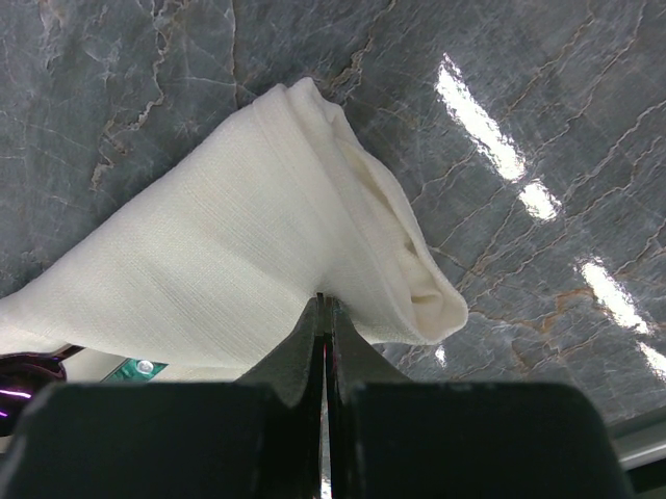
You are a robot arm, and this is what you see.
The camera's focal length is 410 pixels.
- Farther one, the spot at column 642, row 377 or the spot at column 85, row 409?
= spot at column 642, row 377
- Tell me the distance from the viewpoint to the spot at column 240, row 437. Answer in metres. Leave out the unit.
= 0.032
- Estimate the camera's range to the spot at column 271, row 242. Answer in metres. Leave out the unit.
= 0.134
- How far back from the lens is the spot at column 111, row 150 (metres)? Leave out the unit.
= 0.145
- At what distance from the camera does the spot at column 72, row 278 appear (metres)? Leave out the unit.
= 0.148
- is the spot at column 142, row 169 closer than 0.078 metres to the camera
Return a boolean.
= False
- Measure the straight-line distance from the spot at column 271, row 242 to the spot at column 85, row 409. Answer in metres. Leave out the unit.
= 0.102
